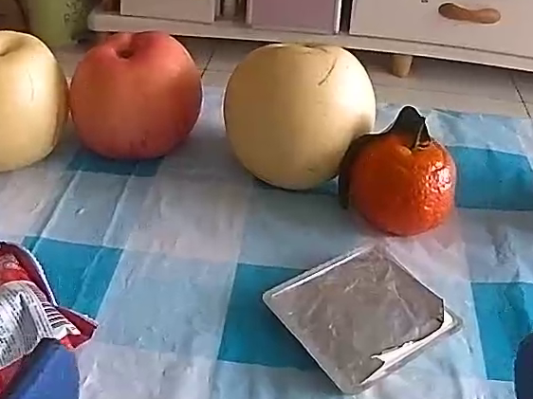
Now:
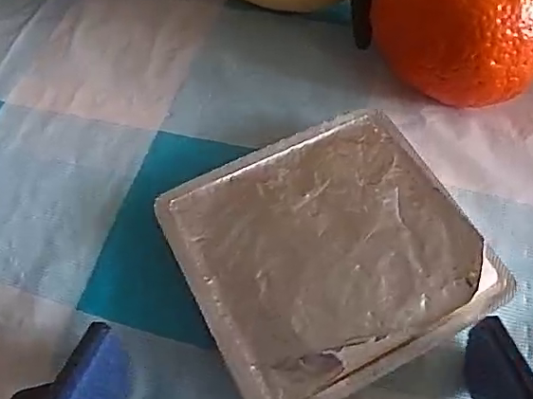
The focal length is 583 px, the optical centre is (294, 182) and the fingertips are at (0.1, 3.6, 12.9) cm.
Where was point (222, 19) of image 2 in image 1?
[256, 195]
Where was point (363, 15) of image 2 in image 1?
[346, 189]
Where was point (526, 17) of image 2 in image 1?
[441, 180]
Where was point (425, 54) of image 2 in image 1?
[386, 207]
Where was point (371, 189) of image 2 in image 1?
[380, 282]
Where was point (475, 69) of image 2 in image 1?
[416, 212]
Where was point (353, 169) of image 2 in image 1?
[369, 273]
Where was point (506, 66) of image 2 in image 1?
[433, 208]
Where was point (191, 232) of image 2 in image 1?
[287, 309]
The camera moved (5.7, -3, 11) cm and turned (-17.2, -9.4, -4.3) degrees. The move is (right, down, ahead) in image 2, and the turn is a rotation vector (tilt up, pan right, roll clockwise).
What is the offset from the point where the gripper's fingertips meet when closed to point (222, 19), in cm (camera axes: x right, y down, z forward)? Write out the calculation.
Same point in image 1: (256, 195)
Lens distortion: small
Corrected for the turn = (256, 195) rotated by (17.2, 9.4, 4.3) degrees = (359, 16)
Shift in x = 359 − 222 = 137 px
Pixels from centre = 359 − 294 = 65 px
Depth = (focal length × move right − pixels from centre × move ahead) / shift = (583 × 5.7 − 65 × 11) / 137 = (3323.1 − 715) / 137 = 2608.1 / 137 = 19.0 cm
Right of the camera ≈ -2.4 cm
Down from the camera ≈ -5.5 cm
Offset = (right, down, depth) − fingertips = (-2.4, -5.5, 19.0) − (0.1, 3.6, 12.9) = (-2.5, -9.1, 6.1) cm
If I closed now, would that point be between the fingertips? no
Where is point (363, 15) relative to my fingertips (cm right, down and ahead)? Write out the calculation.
Same point in image 1: (346, 189)
Lens distortion: small
Corrected for the turn = (346, 189) rotated by (17.2, 9.4, 4.3) degrees = (456, 15)
Shift in x = 456 − 363 = 93 px
Pixels from centre = 456 − 294 = 162 px
Depth = (focal length × move right − pixels from centre × move ahead) / shift = (583 × 5.7 − 162 × 11) / 93 = (3323.1 − 1782) / 93 = 1541.1 / 93 = 16.6 cm
Right of the camera = (x − centre x) × depth / focal length = (363 − 294) × 16.6 / 583 = 2.0 cm
Down from the camera = (y − centre y) × depth / focal length = (15 − 182) × 16.6 / 583 = -4.8 cm
Offset = (right, down, depth) − fingertips = (2.0, -4.8, 16.6) − (0.1, 3.6, 12.9) = (1.9, -8.4, 3.7) cm
If I closed now, would that point be between the fingertips? no
